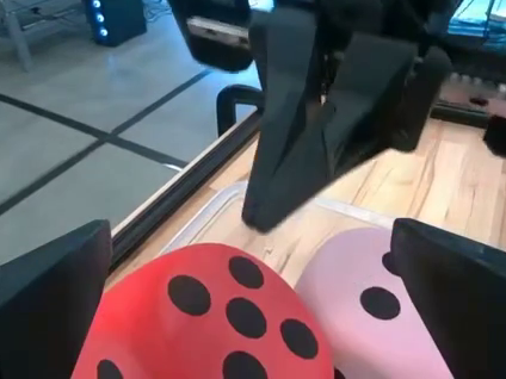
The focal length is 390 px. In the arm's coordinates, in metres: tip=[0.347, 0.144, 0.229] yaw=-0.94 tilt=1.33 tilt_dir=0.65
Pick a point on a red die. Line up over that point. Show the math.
Red die: pixel (197, 320)
Where the gripper would land: (262, 335)
Offset right in the image: about -0.021 m
Offset up in the image: about 0.000 m
Image right, in the arm's axes = (cos(yaw), sin(yaw)) = (cos(-0.94), sin(-0.94)) = (0.590, -0.808)
Image up, in the arm's axes = (-sin(yaw), cos(yaw)) = (0.808, 0.590)
Move = offset right * image right + offset up * image up = -0.021 * (0.590, -0.808) + 0.000 * (0.808, 0.590) = (-0.012, 0.017) m
Target = tip + move = (0.347, 0.144) + (-0.012, 0.017) = (0.335, 0.161) m
Distance to move = sqrt((-0.012)^2 + 0.017^2) = 0.021 m
Already lined up (within 0.02 m)? 0.021 >= 0.02, so no
